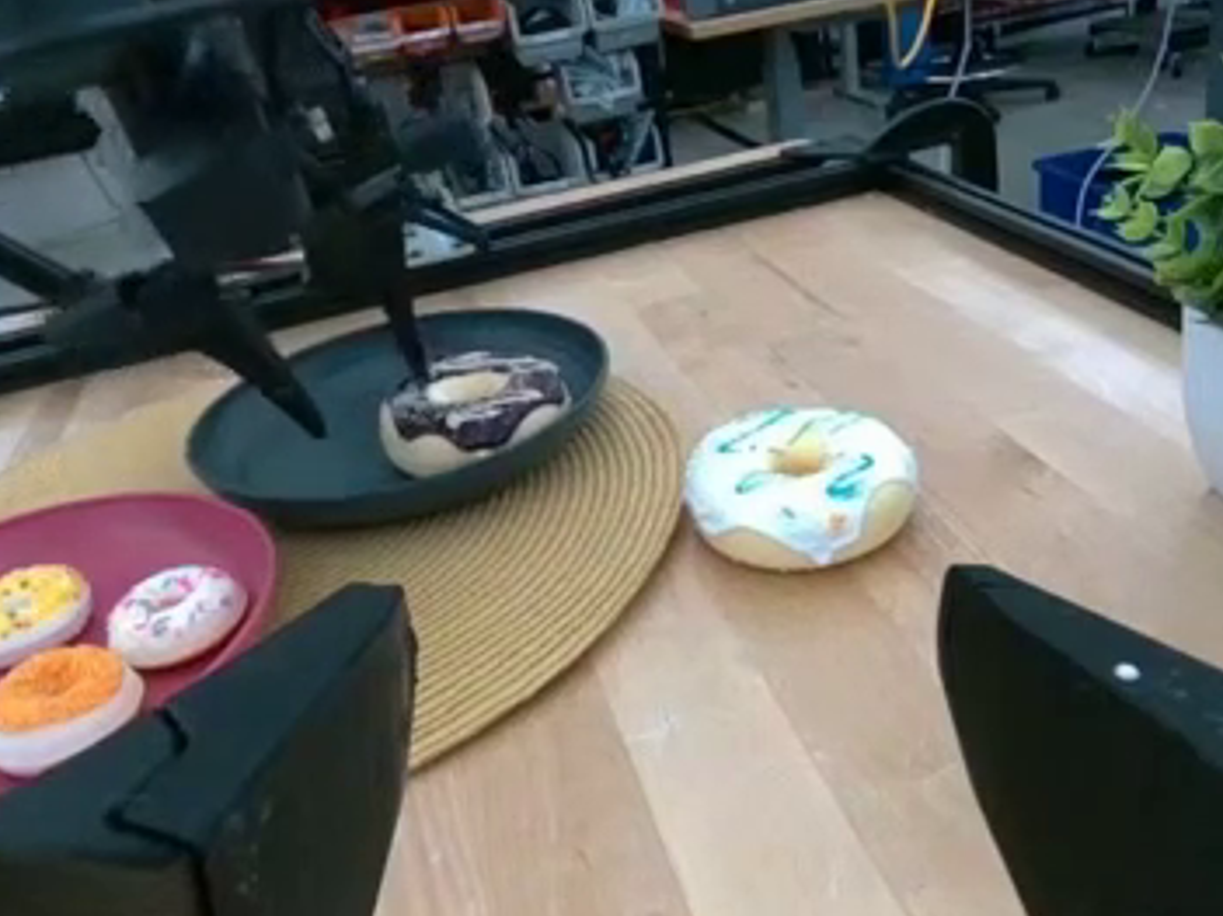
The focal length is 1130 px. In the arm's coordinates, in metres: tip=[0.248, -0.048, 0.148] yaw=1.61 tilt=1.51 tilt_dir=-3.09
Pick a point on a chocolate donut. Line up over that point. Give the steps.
Chocolate donut: pixel (468, 409)
Going straight down, the gripper lands: below the image
Offset right in the image ≈ -0.074 m
Offset up in the image ≈ 0.329 m
Image right, in the arm's axes = (cos(yaw), sin(yaw)) = (cos(1.61), sin(1.61)) = (-0.039, 0.999)
Image up, in the arm's axes = (-sin(yaw), cos(yaw)) = (-0.999, -0.039)
Move = offset right × image right + offset up × image up = -0.074 × (-0.039, 0.999) + 0.329 × (-0.999, -0.039) = (-0.326, -0.087) m
Goal = tip + move = (0.248, -0.048) + (-0.326, -0.087) = (-0.078, -0.135) m
Length of the move = √((-0.326)² + (-0.087)²) = 0.337 m
Already lined up (within 0.02 m)? 0.337 ≥ 0.02, so no
